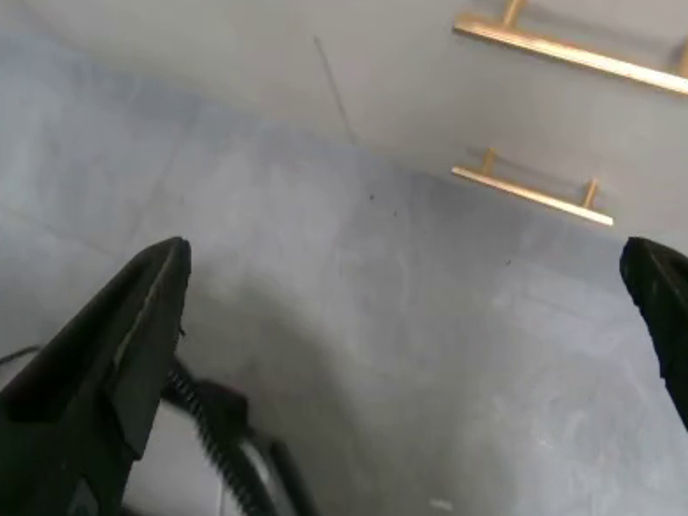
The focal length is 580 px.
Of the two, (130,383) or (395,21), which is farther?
(395,21)

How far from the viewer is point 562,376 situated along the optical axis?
65.8 centimetres

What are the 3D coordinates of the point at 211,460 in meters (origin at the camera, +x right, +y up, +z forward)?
(-0.110, -0.169, 0.480)

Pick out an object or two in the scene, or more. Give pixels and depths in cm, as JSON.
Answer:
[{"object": "grey floor", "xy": [248, 267], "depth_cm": 77.4}]

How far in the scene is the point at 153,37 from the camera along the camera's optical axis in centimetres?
57.1

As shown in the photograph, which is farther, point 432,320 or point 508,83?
point 432,320

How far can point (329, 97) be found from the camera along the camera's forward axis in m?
0.516

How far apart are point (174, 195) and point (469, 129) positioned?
0.502 metres

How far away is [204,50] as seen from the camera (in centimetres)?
54.3

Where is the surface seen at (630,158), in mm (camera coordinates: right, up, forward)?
(197, 68, 387)

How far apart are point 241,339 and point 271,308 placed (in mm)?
56

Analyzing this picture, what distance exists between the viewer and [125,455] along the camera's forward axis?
0.101 metres

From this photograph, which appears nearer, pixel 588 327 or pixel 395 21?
pixel 395 21

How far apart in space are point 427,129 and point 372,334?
314mm

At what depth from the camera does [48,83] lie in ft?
2.960

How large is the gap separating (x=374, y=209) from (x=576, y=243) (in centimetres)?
25.3

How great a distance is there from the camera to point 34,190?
87.1cm

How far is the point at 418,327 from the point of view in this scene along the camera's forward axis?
2.315 ft
